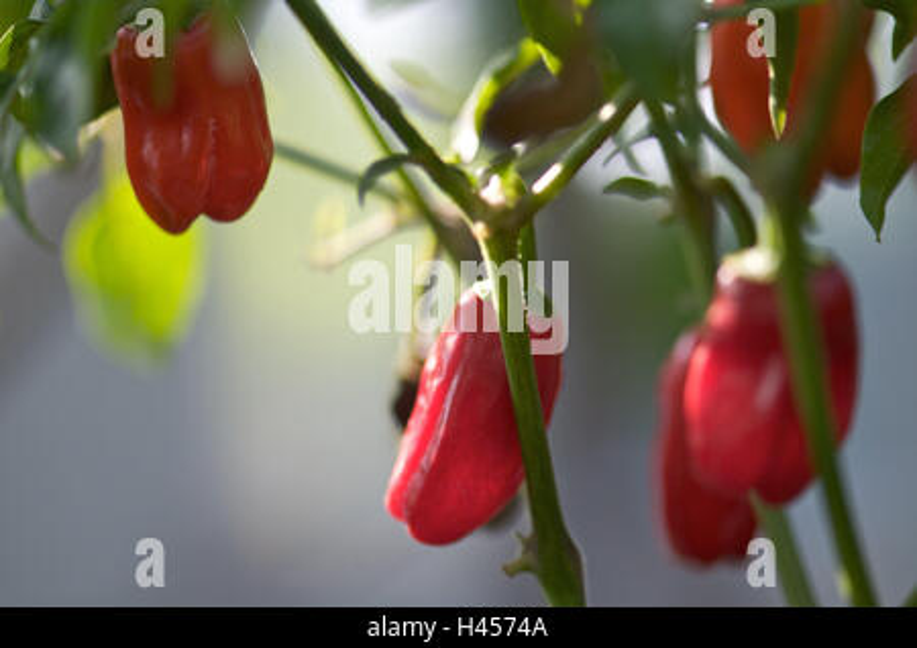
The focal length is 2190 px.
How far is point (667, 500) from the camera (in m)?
0.731
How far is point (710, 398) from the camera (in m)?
0.665
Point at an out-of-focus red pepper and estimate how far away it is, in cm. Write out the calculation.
Position in the image: (463, 430)
Opposite edges: (433, 543), (490, 302)
Size in the image = √((490 − 433)² + (543 − 302)²) = 248 px
True size ≈ 7.1 cm
Distance from the camera = focal length × true size ÷ size in the image = 2190 × 7.1 ÷ 248 = 62.7 cm
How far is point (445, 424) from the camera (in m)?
0.639
